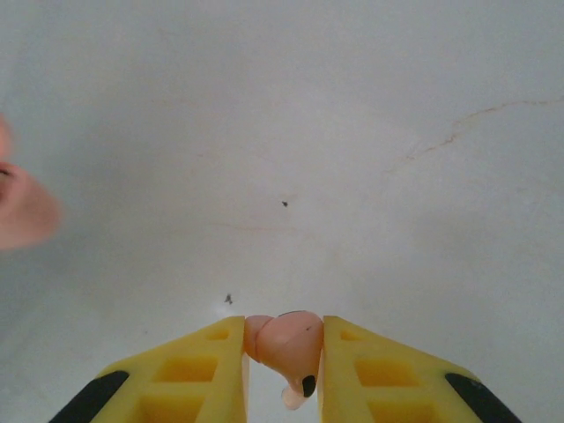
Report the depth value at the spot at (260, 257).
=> 198 millimetres
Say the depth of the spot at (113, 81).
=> 258 millimetres
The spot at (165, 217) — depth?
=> 229 millimetres
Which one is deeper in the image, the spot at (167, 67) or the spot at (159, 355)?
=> the spot at (167, 67)
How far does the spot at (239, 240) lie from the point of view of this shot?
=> 205 millimetres
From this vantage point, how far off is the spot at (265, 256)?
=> 197 millimetres
